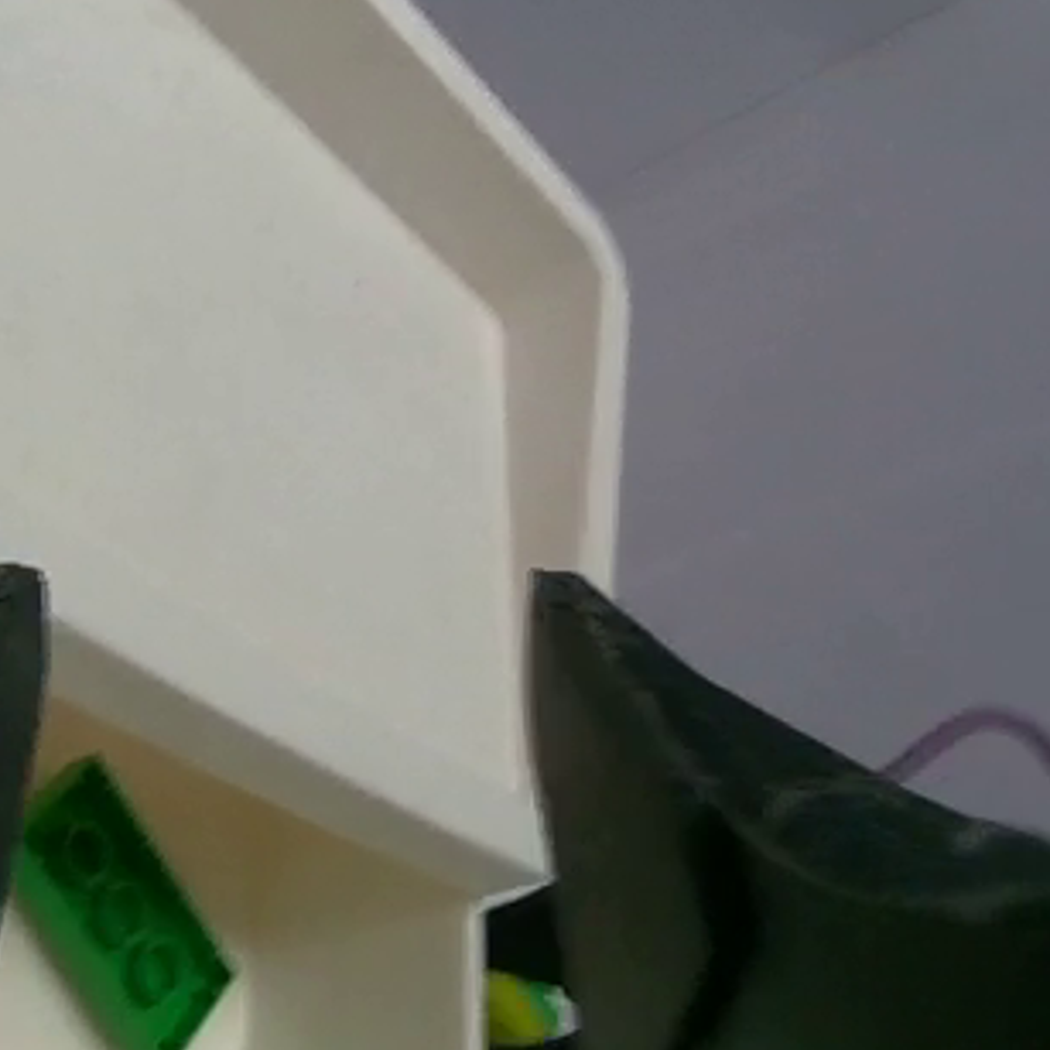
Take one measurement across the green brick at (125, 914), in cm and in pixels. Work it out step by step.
Real size: about 3.2 cm
Edge pixels: (56, 958), (175, 883)
Apparent size = sqrt((175 - 56)^2 + (958 - 883)^2) = 141 px
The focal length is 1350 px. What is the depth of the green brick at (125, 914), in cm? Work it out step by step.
Distance = focal length * real size / apparent size = 1350 * 3.2 / 141 = 30.6 cm
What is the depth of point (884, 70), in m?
0.790
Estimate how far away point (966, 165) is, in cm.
76.5
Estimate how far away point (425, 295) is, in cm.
37.5
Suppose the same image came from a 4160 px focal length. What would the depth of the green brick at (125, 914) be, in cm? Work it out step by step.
Distance = focal length * real size / apparent size = 4160 * 3.2 / 141 = 94.4 cm
